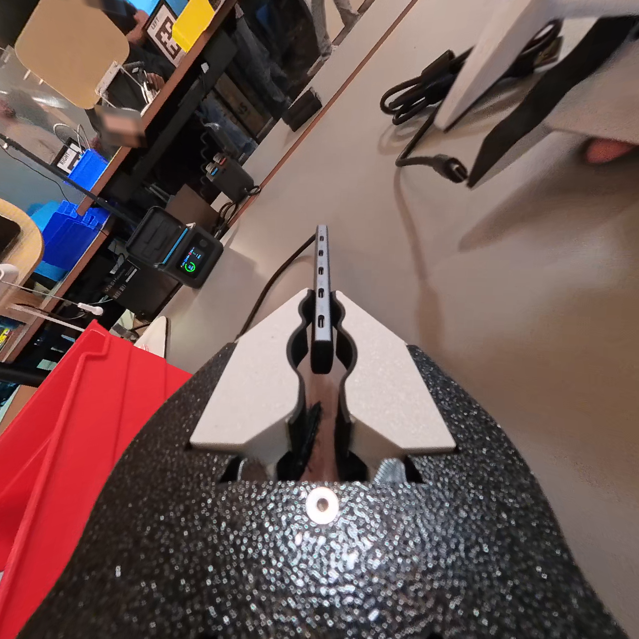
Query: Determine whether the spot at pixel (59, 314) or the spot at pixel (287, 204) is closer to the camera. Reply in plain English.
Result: Comparing the spot at pixel (59, 314) with the spot at pixel (287, 204), the nearer to the camera is the spot at pixel (287, 204).
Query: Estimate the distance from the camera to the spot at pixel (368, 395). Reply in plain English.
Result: In this image, the depth of the spot at pixel (368, 395) is roughly 7.6cm.
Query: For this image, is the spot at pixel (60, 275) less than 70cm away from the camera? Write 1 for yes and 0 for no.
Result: 0
